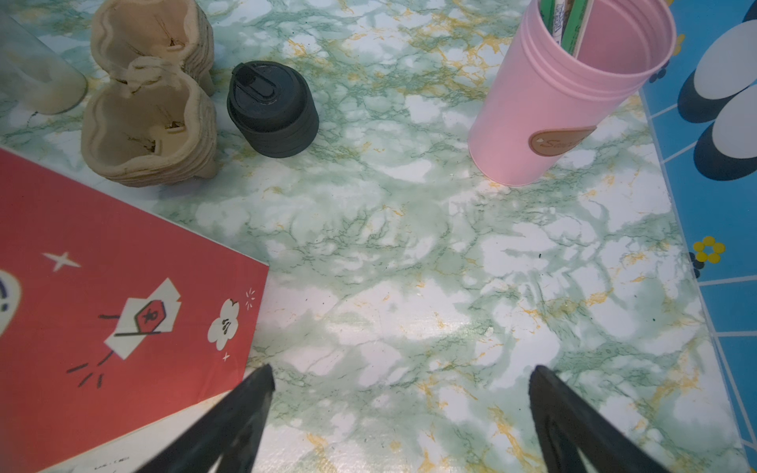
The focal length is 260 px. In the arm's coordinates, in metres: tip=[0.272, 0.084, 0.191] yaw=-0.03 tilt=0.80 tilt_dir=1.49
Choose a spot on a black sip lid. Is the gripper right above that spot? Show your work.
Black sip lid: at (269, 102)
Spot straight below the gripper: (387, 345)
Error right in the image ≈ -0.126 m
Error up in the image ≈ 0.224 m
Image right, in the arm's axes = (cos(yaw), sin(yaw)) = (cos(-0.03), sin(-0.03)) = (1.000, -0.030)
Image up, in the arm's axes = (-sin(yaw), cos(yaw)) = (0.030, 1.000)
Move = error right * image right + error up * image up = -0.126 * (1.000, -0.030) + 0.224 * (0.030, 1.000) = (-0.119, 0.228) m
Target = tip + move = (0.272, 0.084) + (-0.119, 0.228) = (0.153, 0.312) m
Length of the move = sqrt((-0.119)^2 + 0.228^2) = 0.257 m
Lined up (within 0.02 m)? 0.257 >= 0.02, so no
